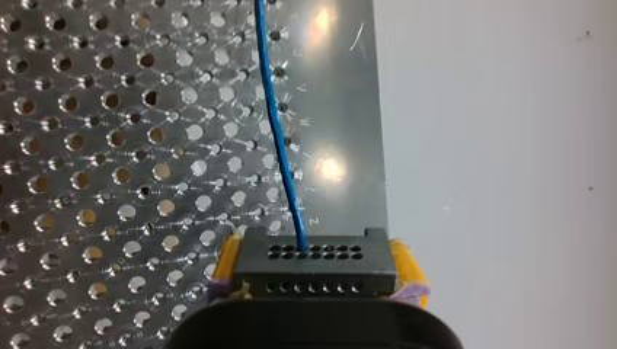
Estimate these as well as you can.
farthest of pixel (8,224) and pixel (464,242) - Pixel (464,242)
measured depth of pixel (51,298) - 9.1 inches
range to pixel (88,199) - 9.2 inches
3D dist pixel (464,242) to pixel (536,64) - 5.2 inches
distance from camera to pixel (536,64) - 12.0 inches
nearest pick (pixel (565,16), pixel (19,335)) - Pixel (19,335)
